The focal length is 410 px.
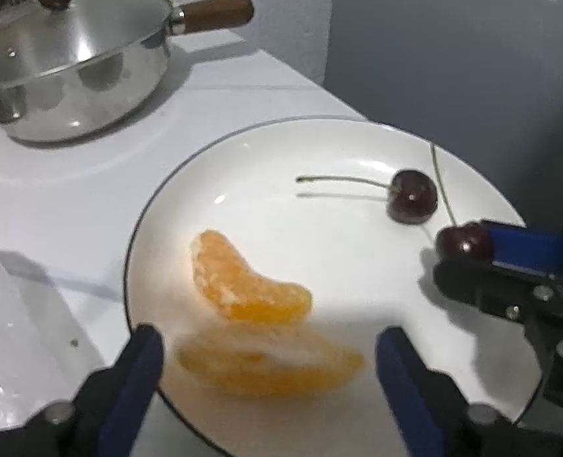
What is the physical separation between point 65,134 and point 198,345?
19.2cm

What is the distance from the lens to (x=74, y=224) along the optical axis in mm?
206

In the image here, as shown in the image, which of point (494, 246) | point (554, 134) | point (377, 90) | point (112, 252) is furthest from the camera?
point (377, 90)

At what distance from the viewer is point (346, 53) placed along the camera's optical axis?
1.548ft

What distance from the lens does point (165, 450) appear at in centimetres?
13.5

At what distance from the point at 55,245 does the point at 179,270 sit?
0.084 meters

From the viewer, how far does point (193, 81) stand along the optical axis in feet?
1.017

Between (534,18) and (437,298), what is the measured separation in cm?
27.6

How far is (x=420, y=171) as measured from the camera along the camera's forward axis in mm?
199

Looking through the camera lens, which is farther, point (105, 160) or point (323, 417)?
point (105, 160)

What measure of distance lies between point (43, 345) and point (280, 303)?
0.091 m

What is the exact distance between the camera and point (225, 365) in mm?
128

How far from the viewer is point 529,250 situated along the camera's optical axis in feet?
0.495

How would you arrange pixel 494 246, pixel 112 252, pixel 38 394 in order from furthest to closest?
pixel 112 252, pixel 494 246, pixel 38 394

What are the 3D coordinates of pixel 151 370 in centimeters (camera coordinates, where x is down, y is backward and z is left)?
(3.9, -10.2, 3.6)

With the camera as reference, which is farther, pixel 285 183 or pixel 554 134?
pixel 554 134

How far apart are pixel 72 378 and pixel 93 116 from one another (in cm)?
16.9

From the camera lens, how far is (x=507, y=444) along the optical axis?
2.44 inches

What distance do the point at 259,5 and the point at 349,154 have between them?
0.521 m

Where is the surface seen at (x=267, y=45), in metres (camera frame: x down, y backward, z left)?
(-0.331, -0.679, 0.023)

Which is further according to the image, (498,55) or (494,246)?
(498,55)

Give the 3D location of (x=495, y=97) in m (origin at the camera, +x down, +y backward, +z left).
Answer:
(-0.128, -0.342, -0.210)

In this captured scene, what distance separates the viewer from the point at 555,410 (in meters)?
0.145
